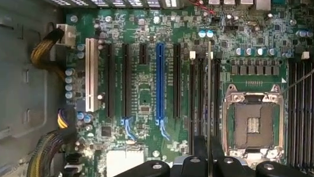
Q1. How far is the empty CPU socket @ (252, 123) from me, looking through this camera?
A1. 11.4 in

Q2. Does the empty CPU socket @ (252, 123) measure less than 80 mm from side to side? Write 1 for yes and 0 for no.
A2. 1

